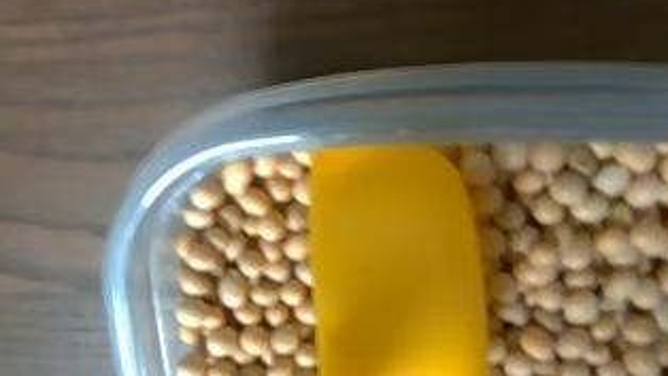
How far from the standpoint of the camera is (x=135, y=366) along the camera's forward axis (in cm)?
14.7

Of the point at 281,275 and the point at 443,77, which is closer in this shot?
the point at 443,77

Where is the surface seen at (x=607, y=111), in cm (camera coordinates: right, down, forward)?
(4.6, -1.3, 12.2)

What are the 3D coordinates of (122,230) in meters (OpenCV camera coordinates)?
(-0.043, 0.009, 0.136)

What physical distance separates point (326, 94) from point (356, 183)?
18 mm

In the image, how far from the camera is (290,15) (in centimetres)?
19.3

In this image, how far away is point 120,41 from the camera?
20.1 centimetres

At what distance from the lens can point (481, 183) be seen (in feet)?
0.47

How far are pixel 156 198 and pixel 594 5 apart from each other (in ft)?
0.40

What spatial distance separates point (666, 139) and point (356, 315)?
6.1 cm

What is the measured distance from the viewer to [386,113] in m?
0.13

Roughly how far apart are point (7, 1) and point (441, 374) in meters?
0.16

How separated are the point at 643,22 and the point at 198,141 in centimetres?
11.9

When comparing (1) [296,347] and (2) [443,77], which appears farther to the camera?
(1) [296,347]

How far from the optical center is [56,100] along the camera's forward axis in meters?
0.21

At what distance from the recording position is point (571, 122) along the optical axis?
0.12 meters

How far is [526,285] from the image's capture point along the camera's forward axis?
150 mm

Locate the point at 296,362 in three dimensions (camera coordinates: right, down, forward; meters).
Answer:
(-0.009, 0.041, 0.158)

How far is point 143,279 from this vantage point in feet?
0.47

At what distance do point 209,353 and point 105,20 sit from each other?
10.4cm

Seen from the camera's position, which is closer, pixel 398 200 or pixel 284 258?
pixel 398 200
